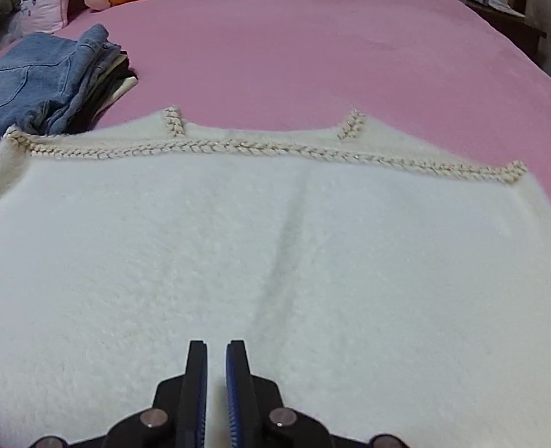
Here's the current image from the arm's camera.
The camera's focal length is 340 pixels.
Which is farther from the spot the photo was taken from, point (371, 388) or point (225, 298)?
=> point (225, 298)
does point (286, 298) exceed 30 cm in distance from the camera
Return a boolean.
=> False
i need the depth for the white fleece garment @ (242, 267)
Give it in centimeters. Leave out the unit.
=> 21.2
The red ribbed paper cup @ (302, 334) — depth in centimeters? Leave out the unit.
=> Can't see any red ribbed paper cup.
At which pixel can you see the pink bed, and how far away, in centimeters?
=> (325, 45), 49.5 cm
